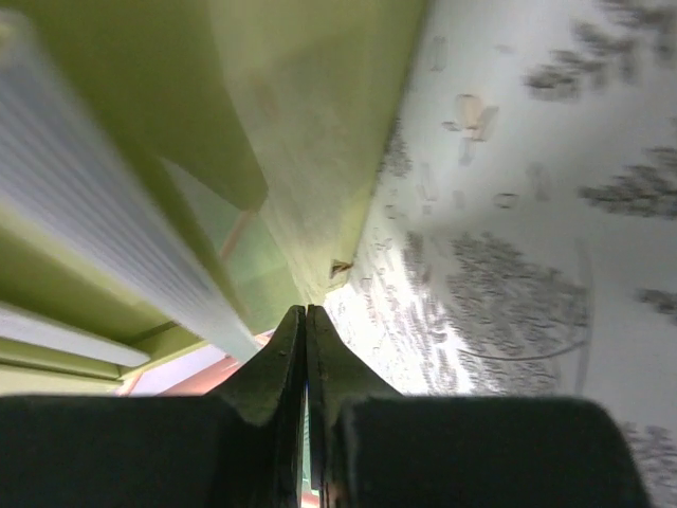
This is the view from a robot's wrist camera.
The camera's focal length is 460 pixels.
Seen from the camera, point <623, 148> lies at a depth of 6.5 cm.
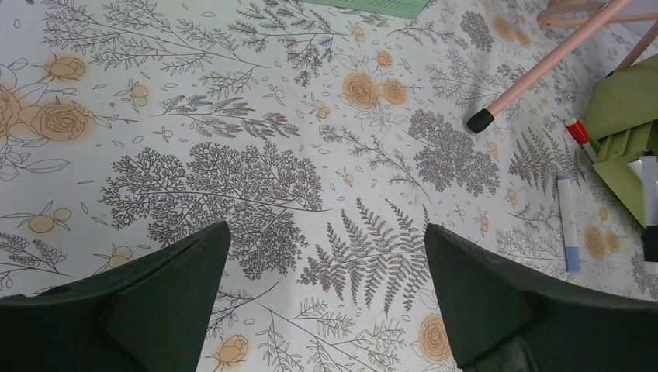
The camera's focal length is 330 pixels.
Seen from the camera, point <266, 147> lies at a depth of 27.0 cm.
